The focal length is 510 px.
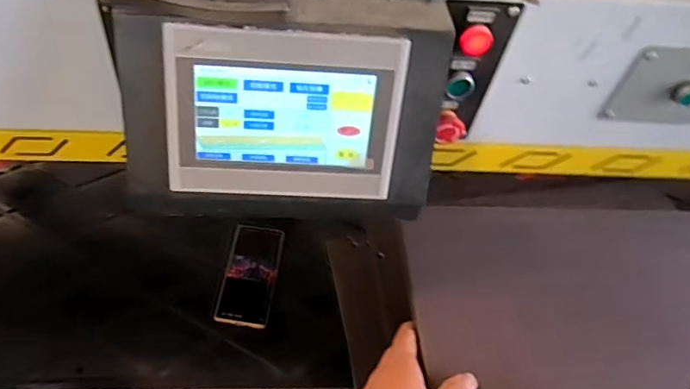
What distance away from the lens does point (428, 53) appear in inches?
17.24

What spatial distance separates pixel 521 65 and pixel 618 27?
0.09 metres

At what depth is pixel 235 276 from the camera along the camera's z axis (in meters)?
0.77

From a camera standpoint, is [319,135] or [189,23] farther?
[319,135]

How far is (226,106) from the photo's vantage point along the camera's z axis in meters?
0.44

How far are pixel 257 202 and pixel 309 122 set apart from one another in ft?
0.32

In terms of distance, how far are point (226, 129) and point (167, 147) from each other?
0.183 ft

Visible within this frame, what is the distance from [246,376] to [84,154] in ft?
1.18

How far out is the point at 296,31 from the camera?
415 millimetres

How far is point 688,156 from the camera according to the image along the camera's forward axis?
2.176 ft

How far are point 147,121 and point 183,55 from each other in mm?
69

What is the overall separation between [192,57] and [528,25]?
31.2 cm

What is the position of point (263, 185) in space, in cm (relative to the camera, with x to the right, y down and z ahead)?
(-7.9, -0.9, 48.3)

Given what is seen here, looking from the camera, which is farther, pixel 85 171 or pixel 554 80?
pixel 85 171

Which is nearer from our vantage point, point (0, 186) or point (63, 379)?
point (63, 379)

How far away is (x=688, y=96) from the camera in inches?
22.27

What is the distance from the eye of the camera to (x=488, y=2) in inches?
18.45

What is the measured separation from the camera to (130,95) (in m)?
0.42

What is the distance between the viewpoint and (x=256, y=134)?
45.1 cm

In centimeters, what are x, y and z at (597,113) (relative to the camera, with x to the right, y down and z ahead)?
(28.4, -9.2, 59.4)

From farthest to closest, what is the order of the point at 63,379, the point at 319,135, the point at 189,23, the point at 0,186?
the point at 0,186, the point at 63,379, the point at 319,135, the point at 189,23

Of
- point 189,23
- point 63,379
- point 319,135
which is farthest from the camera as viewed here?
point 63,379

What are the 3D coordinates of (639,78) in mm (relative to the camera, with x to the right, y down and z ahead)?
(307, -121, 552)
